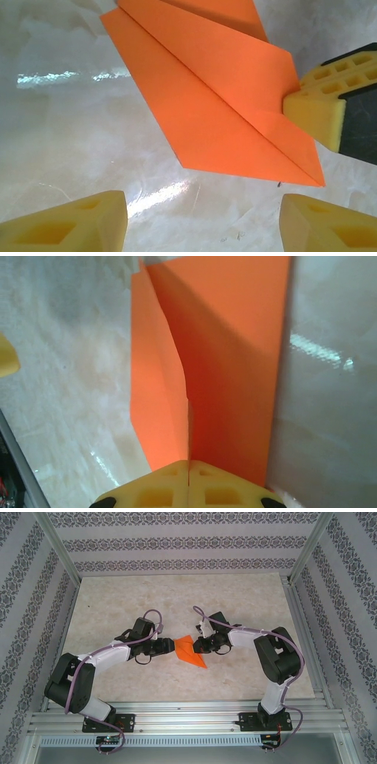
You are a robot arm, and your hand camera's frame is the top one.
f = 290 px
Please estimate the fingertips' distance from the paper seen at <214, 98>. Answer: Around 7.9 cm, I'd say.
